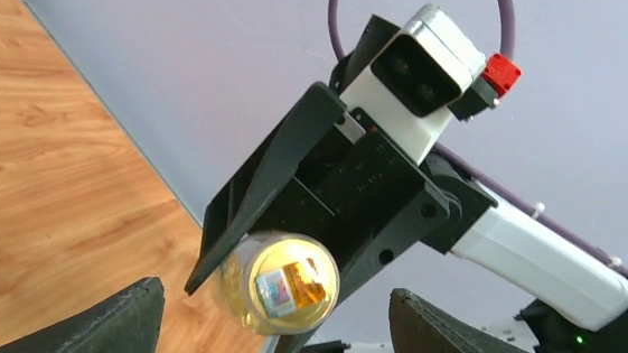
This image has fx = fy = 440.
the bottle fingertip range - 23 millimetres.
